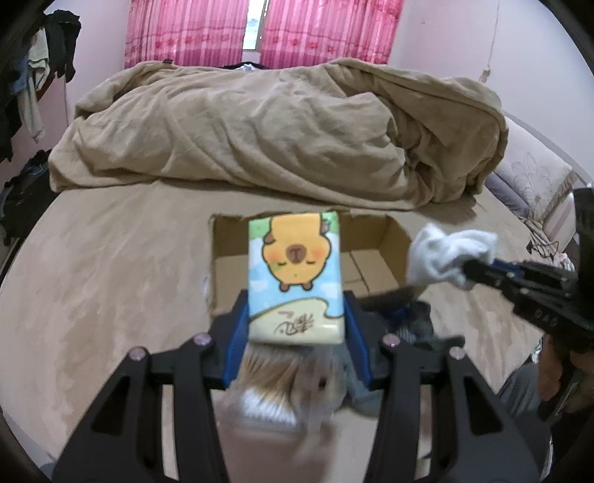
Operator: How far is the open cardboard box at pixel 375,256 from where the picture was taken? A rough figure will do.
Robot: 34 centimeters.
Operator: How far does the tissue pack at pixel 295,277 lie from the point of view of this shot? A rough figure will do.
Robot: 11 centimeters.
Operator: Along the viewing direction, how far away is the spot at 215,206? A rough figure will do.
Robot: 37 centimeters.
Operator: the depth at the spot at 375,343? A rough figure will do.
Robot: 8 centimeters.
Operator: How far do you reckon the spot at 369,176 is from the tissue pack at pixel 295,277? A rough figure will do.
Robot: 36 centimeters.
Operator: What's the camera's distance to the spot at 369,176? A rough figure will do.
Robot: 41 centimeters.
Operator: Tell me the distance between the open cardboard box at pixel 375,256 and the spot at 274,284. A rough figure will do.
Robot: 27 centimeters.
